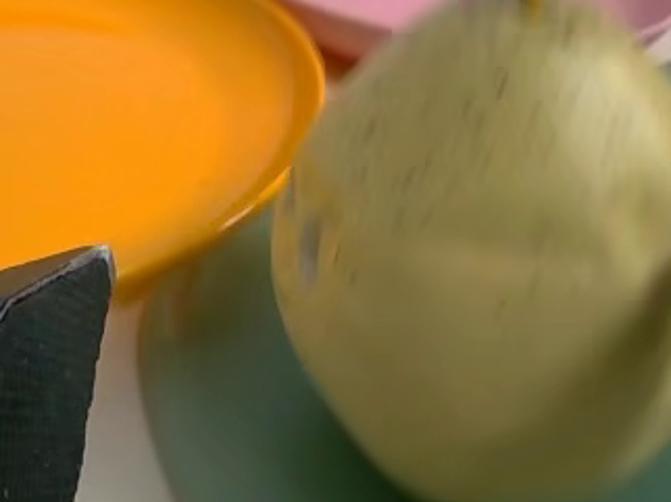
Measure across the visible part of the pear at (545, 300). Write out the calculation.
Real size ≈ 6.8 cm
Edge pixels: (358, 67), (663, 447)
Size in the image = √((663 − 358)² + (447 − 67)²) = 487 px
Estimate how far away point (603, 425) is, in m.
0.107
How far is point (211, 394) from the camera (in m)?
0.158
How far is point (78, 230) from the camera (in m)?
0.194
